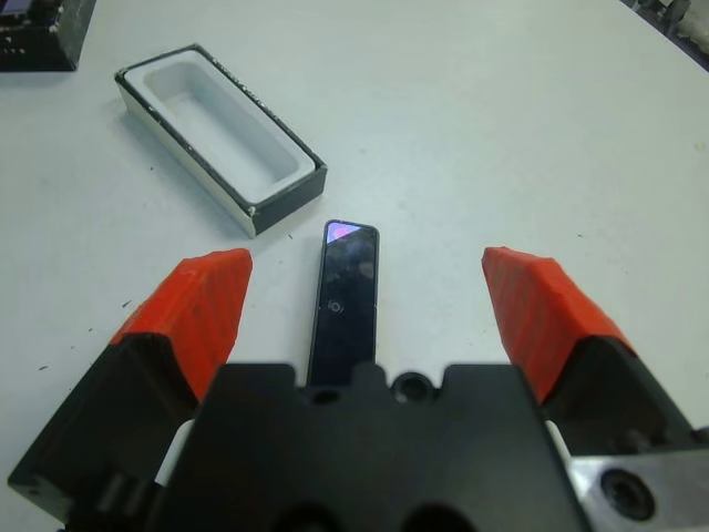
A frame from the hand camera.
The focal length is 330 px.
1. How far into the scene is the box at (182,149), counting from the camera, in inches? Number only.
6.0
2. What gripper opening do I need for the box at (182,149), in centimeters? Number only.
5.1
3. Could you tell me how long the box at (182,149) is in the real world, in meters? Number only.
0.105
